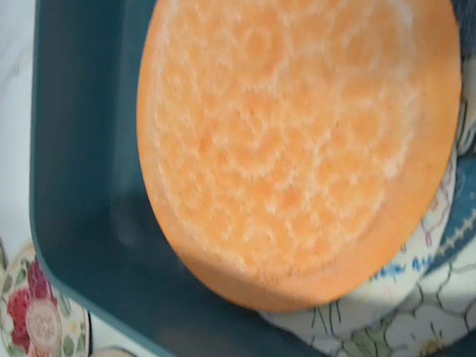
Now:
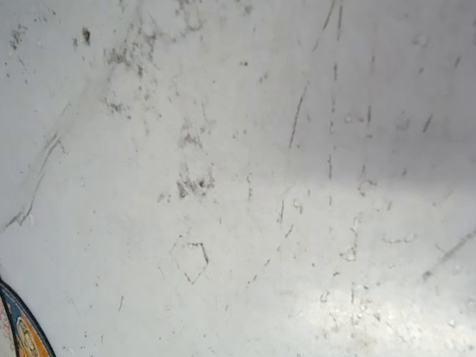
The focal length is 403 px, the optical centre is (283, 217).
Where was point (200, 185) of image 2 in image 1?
out of view
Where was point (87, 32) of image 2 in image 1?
out of view
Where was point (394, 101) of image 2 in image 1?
out of view
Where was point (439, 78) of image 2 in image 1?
out of view
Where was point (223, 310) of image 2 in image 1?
out of view
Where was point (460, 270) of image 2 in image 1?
out of view
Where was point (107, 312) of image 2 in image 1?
out of view
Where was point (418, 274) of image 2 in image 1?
out of view
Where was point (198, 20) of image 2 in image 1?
out of view
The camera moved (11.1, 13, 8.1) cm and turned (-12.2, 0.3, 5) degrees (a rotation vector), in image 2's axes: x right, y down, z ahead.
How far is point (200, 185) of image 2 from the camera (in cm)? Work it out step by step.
In image 1: out of view, so can't triangulate
Depth by eye: about 17.2 cm
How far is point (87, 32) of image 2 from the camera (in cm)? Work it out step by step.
In image 1: out of view, so can't triangulate
Depth by eye: about 18.9 cm
